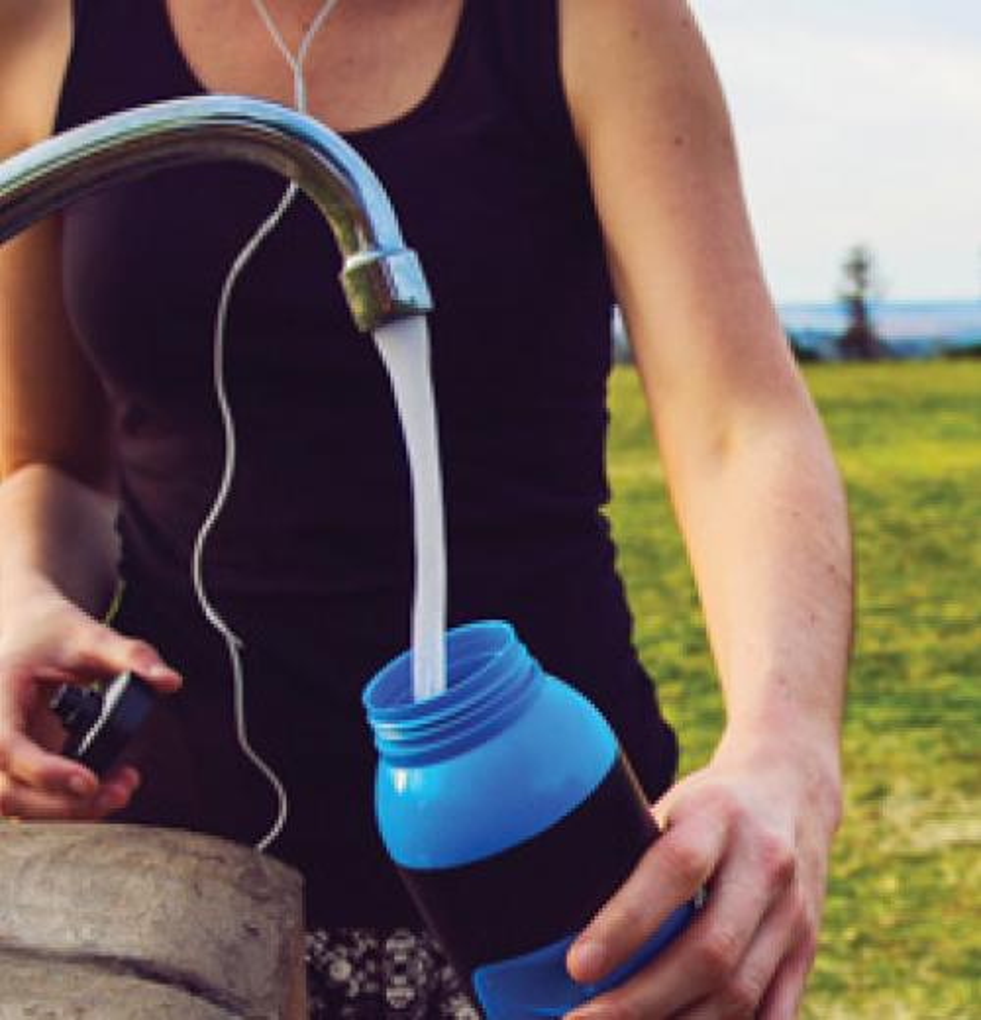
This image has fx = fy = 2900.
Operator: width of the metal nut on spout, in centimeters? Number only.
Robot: 2.8
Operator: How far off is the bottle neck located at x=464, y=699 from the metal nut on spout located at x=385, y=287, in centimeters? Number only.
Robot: 14.1
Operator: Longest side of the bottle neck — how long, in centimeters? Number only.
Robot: 5.8
